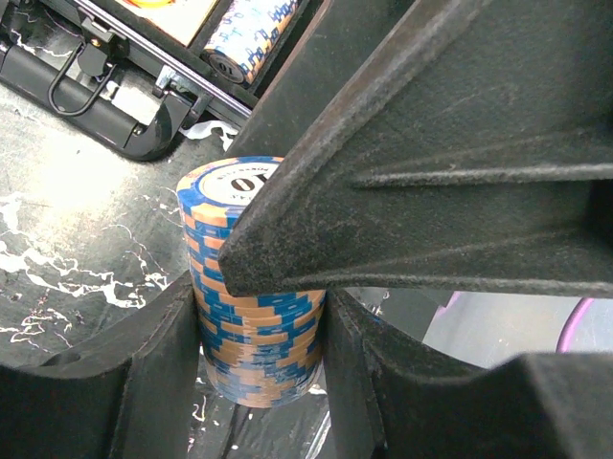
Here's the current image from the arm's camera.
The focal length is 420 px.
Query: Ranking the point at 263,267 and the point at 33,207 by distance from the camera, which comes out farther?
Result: point at 33,207
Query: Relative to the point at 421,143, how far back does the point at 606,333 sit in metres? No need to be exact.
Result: 0.39
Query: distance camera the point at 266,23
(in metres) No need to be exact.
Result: 0.28
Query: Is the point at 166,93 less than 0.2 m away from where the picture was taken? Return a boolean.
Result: False
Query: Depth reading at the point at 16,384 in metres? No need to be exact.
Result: 0.04
